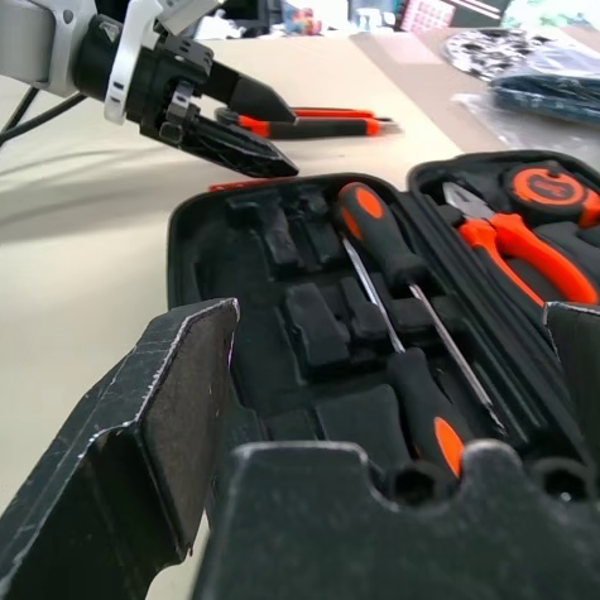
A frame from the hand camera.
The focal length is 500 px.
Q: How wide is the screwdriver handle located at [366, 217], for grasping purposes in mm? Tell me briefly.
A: About 25 mm across.
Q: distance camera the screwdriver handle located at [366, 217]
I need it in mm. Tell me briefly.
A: Maybe 292 mm.
